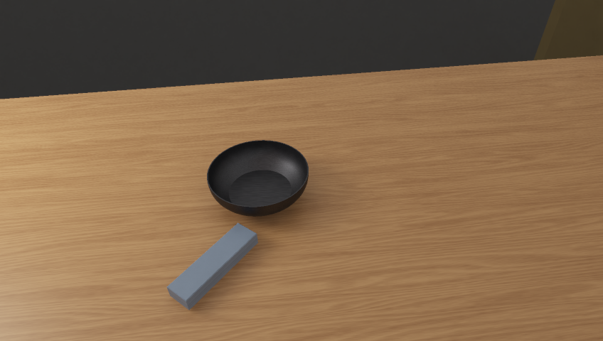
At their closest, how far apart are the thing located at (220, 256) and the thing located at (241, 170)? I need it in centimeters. 1.0
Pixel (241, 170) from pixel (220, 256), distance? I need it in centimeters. 14.7
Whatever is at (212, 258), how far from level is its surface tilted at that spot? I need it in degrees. 0
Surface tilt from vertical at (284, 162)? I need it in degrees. 43
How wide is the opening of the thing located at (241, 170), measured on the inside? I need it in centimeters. 12.0
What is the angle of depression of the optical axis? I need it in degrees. 41
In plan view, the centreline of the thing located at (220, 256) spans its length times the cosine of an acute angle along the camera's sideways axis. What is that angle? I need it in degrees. 54
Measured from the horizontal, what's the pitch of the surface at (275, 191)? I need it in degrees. 0
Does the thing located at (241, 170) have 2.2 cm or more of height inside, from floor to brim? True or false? True
